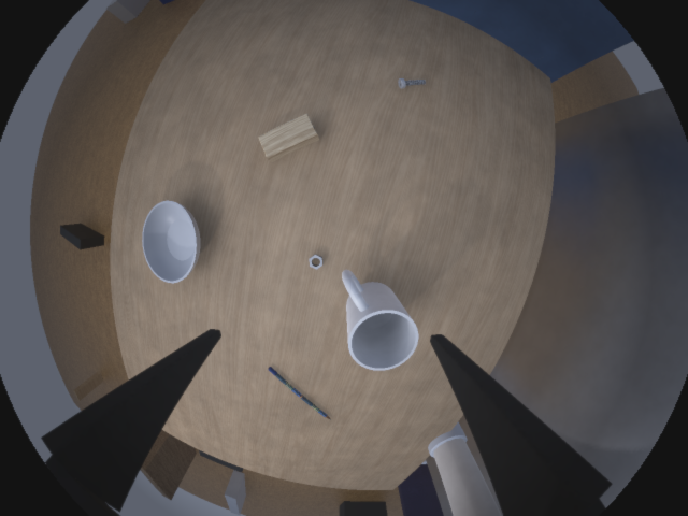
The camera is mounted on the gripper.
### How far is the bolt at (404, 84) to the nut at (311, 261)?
Roughly 0.269 metres

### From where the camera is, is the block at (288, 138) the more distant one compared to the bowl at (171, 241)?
No

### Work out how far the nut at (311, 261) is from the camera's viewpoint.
Roughly 0.274 metres

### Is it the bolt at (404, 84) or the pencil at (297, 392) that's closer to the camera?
The bolt

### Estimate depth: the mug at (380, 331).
Roughly 0.282 metres

